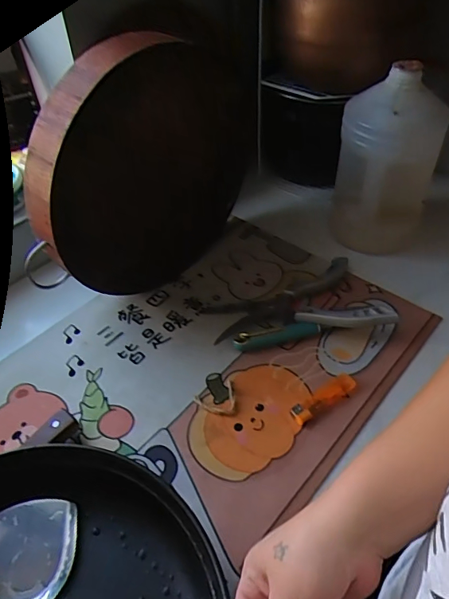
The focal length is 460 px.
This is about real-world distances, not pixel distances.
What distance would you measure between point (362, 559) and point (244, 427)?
228mm

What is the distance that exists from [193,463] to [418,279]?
411 mm

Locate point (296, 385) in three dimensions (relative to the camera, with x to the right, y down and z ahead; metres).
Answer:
(0.085, 0.101, 0.541)

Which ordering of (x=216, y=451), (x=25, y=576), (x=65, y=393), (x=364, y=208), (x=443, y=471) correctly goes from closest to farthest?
(x=443, y=471), (x=25, y=576), (x=216, y=451), (x=65, y=393), (x=364, y=208)

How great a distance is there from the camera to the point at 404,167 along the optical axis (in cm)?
59.9

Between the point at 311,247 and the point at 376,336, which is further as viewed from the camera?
the point at 311,247

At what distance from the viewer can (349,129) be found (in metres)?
0.609

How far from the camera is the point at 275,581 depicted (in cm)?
29.0

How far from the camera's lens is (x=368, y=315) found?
56.3 centimetres

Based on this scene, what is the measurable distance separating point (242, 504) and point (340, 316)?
25.0 cm

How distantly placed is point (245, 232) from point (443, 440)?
51.0 centimetres

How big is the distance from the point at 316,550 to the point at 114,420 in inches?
11.56

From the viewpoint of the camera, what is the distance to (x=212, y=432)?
0.503m

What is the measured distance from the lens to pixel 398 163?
0.592m

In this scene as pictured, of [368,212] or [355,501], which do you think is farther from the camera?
[368,212]

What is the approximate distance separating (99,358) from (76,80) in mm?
316

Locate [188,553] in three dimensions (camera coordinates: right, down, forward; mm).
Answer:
(-30, 212, 383)

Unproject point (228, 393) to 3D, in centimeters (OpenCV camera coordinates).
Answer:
(0.4, 10.9, 53.4)

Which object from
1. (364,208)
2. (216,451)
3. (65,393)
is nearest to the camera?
(216,451)

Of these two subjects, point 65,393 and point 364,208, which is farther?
point 364,208

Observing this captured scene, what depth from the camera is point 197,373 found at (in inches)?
21.99

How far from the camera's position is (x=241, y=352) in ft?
1.893

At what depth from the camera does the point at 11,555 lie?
410 millimetres
